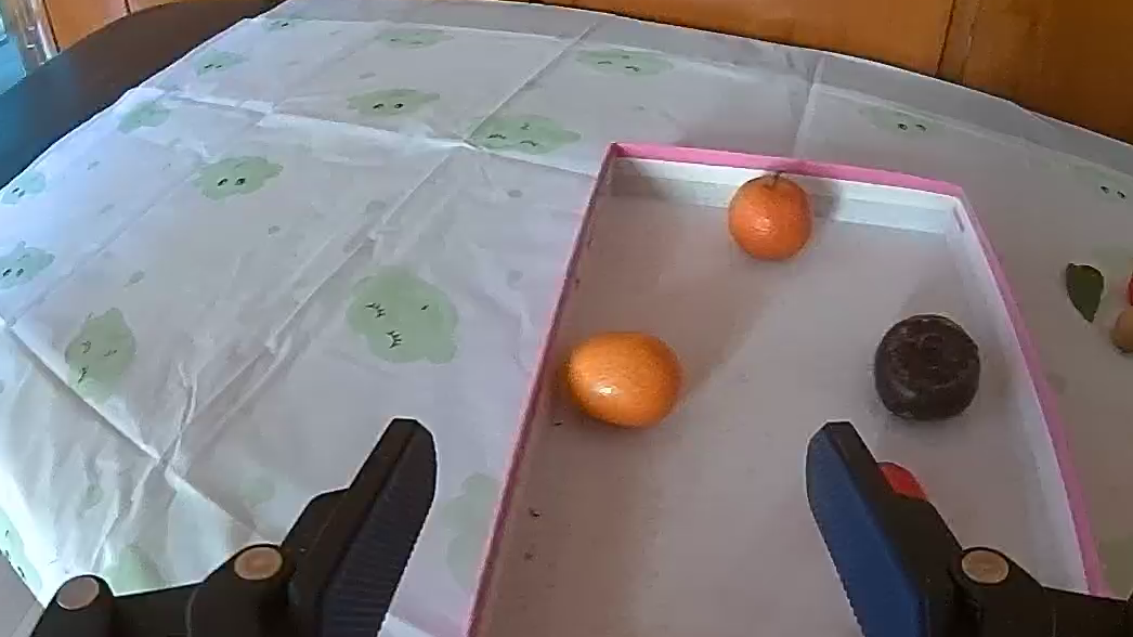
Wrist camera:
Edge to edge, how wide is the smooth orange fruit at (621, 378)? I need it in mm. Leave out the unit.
39
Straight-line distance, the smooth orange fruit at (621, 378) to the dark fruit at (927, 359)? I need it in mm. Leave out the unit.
118
